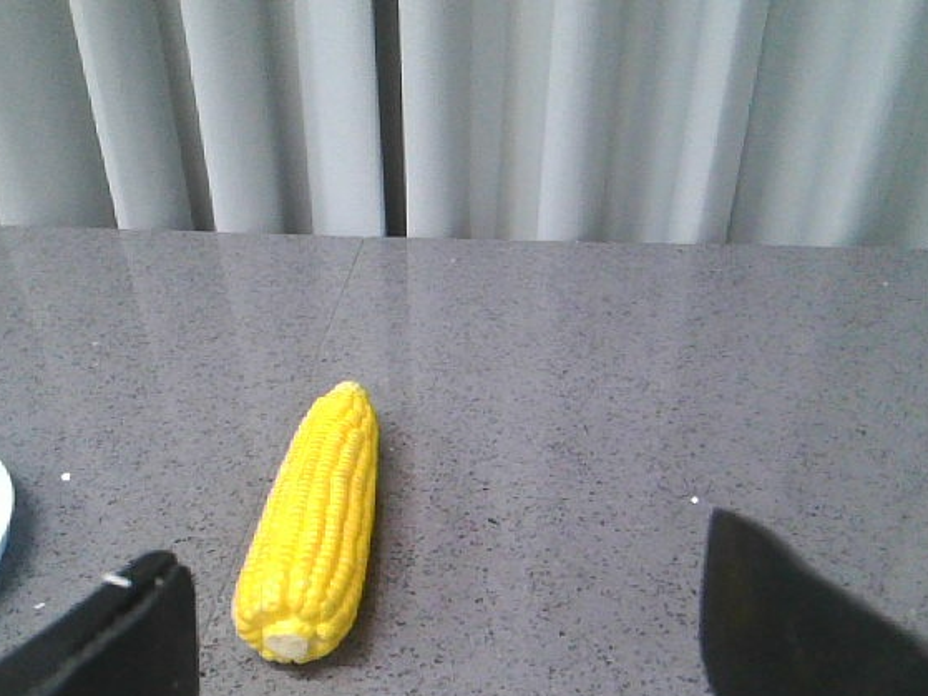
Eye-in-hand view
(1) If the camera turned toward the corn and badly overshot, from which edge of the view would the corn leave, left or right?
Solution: right
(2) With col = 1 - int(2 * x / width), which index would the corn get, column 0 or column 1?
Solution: column 1
